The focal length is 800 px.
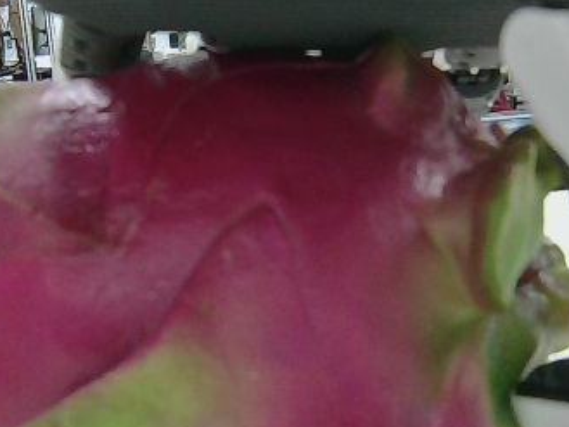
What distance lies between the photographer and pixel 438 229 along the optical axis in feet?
0.37

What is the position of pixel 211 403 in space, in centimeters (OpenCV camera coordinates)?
(-1.1, 2.8, 11.7)

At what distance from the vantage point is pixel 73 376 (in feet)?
0.39

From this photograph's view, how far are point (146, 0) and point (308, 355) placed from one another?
5.3 cm

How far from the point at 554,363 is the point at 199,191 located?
60mm

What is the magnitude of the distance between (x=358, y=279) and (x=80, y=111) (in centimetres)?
4.7

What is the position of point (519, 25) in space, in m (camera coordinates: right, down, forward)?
(0.024, -0.019, 0.083)

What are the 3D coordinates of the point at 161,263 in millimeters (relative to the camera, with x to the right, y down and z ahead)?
(-17, 7, 112)

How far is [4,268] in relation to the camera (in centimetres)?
12.2

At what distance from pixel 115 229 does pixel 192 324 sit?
0.02 m

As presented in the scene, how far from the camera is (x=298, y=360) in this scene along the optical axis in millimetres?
115

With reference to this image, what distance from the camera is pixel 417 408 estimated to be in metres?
0.12

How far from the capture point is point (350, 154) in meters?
0.11

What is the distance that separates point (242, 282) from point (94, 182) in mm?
26

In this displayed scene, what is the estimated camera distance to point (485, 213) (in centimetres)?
11.3

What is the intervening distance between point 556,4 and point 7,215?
82mm

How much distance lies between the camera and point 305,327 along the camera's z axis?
4.46 inches

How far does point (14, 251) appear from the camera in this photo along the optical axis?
121mm
